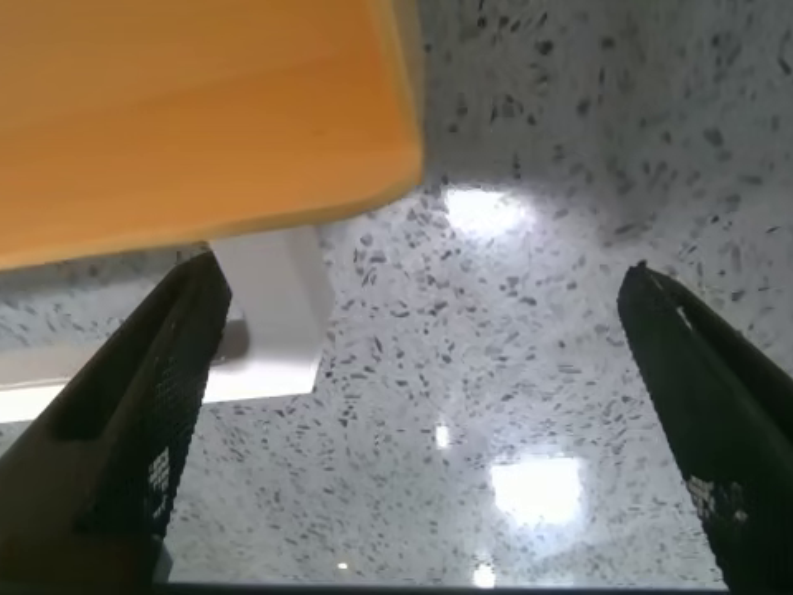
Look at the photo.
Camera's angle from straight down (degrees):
37°
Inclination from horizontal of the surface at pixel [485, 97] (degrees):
0°
